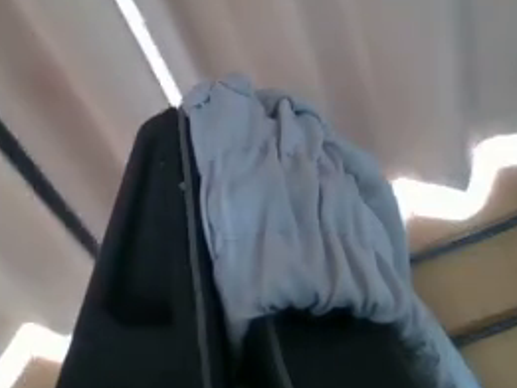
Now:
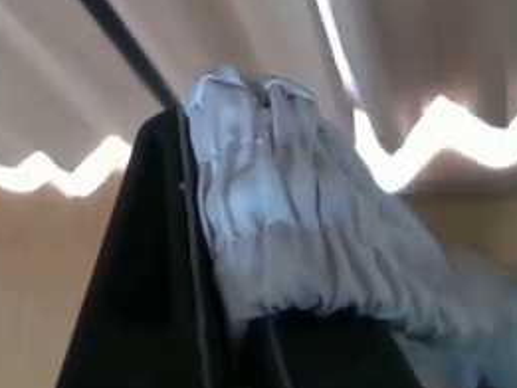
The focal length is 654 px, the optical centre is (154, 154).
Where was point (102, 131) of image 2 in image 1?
[16, 319]
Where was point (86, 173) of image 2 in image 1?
[2, 369]
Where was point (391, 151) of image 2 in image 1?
hidden
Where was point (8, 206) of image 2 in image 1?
out of view
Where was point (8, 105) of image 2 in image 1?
out of view
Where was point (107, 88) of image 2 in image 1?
[15, 263]
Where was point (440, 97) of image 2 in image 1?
hidden
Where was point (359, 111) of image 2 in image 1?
hidden
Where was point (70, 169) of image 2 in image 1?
out of view
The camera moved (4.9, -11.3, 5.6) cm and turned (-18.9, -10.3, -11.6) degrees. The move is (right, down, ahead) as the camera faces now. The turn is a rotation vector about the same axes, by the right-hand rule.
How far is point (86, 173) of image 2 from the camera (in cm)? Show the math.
Same point in image 1: (2, 369)
Lens distortion: small
With the camera's turn undone = (2, 369) rotated by (18.9, 10.3, 11.6) degrees = (110, 124)
Shift in y = 124 - 173 = -49 px
Pixels from centre = 124 - 154 = -30 px
Depth = (focal length × move down - pixels from centre × move ahead) / shift = (654 × (-11.3) - (-30) × 5.6) / (-49) = (-7390.2 - (-168)) / (-49) = -7222.2 / (-49) = 147.4 cm
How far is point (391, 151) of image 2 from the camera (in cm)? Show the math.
Same point in image 1: hidden, so can't triangulate
Depth ≈ 117.4 cm
